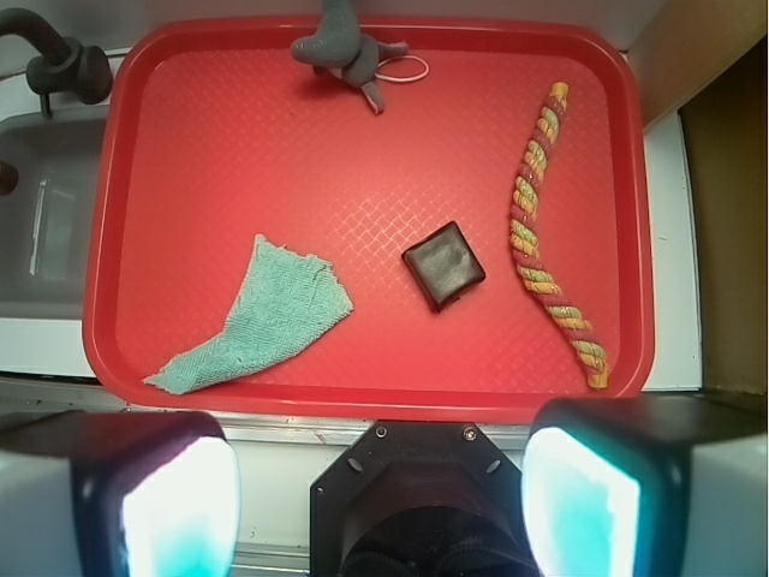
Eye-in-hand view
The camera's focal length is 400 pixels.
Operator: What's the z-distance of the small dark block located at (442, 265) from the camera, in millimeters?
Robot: That's 263 mm.
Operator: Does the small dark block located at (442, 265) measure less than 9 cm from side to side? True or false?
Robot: true
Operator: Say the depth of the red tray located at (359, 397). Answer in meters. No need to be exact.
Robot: Its depth is about 0.27 m.
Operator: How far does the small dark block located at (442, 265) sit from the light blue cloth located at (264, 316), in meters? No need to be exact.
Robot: About 0.13 m apart.
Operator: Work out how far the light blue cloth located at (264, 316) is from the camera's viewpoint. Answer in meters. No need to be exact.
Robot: 0.28 m.
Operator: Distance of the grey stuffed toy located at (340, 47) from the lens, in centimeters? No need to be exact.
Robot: Roughly 25 cm.
